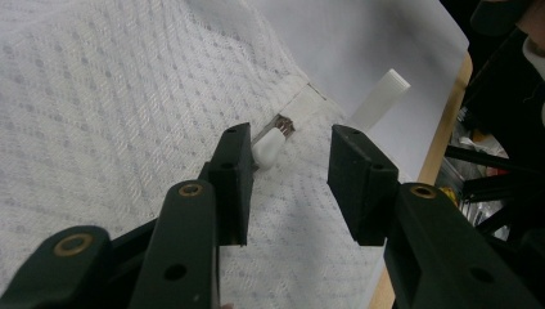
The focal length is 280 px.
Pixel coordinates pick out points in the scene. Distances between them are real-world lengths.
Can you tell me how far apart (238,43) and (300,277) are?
111 millimetres

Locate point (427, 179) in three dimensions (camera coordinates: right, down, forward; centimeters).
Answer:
(10.9, 1.8, 19.6)

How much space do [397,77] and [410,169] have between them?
0.08 m

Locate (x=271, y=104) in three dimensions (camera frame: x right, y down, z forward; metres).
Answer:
(0.000, -0.024, 0.133)

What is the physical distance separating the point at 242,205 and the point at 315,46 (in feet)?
0.39

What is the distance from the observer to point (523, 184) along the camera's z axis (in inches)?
46.73

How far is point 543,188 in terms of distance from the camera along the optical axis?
1150 mm

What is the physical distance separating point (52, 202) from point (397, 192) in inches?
4.05

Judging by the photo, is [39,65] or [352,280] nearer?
[39,65]

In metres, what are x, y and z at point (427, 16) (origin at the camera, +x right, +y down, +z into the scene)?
(0.138, -0.123, 0.246)

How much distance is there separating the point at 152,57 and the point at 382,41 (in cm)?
16.2

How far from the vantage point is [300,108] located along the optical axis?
0.14 metres

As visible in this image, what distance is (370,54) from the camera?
0.19 metres

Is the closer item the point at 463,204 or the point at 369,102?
the point at 369,102

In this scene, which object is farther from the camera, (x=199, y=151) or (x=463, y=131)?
(x=463, y=131)

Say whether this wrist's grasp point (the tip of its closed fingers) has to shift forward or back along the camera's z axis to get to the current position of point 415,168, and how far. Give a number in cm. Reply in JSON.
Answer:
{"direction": "forward", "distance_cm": 7.0}

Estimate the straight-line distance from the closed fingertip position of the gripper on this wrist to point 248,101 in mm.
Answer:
32

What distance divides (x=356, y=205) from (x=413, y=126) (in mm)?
132

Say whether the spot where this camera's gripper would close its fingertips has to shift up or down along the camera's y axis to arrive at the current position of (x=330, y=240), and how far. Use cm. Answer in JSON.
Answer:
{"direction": "down", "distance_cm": 4.4}

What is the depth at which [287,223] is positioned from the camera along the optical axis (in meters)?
0.12

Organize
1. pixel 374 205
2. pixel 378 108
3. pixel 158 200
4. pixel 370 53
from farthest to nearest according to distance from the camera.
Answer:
pixel 370 53 > pixel 378 108 > pixel 158 200 > pixel 374 205

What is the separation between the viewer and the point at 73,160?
9.1 cm

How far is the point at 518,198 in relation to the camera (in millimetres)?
1216

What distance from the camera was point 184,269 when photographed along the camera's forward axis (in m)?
0.05

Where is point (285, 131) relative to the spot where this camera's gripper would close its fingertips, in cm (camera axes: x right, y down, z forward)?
(0.1, -0.6, 2.0)

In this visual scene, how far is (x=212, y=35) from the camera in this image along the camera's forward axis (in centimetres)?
13.0

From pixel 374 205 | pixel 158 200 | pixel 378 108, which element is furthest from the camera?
pixel 378 108
